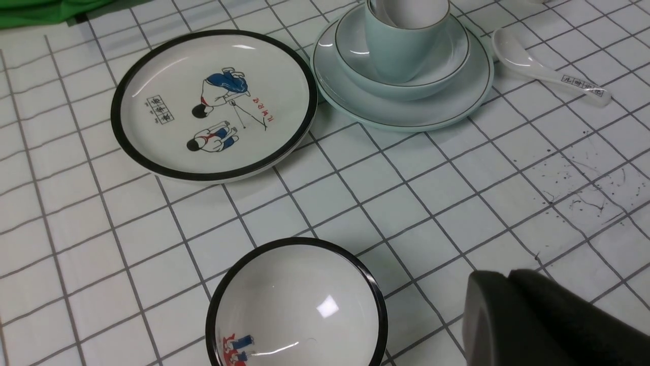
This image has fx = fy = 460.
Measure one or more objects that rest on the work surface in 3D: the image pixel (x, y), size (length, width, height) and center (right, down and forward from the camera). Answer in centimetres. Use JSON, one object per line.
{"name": "white plate", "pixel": [219, 106], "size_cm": [18.4, 17.9, 2.2], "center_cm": [-10.3, -7.4, 44.2]}

